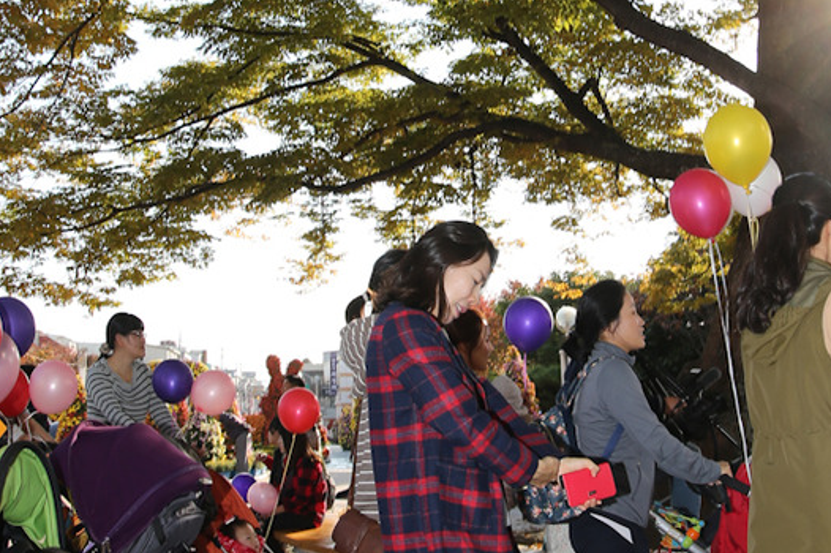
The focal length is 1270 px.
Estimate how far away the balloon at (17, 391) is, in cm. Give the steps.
Edge pixels: (27, 373), (2, 414)
Physical size ≈ 22.7 cm
Apparent size = sqrt((27 - 2)^2 + (414 - 373)^2) = 48 px
Depth = focal length * physical size / apparent size = 1270 * 22.7 / 48 = 600.6 cm
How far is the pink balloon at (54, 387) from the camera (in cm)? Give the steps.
Edge pixels: (54, 359), (54, 415)
Physical size ≈ 32.5 cm
Apparent size = 415 - 359 = 56 px
Depth = focal length * physical size / apparent size = 1270 * 32.5 / 56 = 737.1 cm
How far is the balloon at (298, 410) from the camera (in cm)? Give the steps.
Edge pixels: (298, 386), (298, 434)
Physical size ≈ 30.3 cm
Apparent size = 434 - 386 = 48 px
Depth = focal length * physical size / apparent size = 1270 * 30.3 / 48 = 801.7 cm
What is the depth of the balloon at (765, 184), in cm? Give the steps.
Edge pixels: (773, 159), (750, 215)
Physical size ≈ 28.8 cm
Apparent size = sqrt((773 - 750)^2 + (215 - 159)^2) = 61 px
Depth = focal length * physical size / apparent size = 1270 * 28.8 / 61 = 599.6 cm
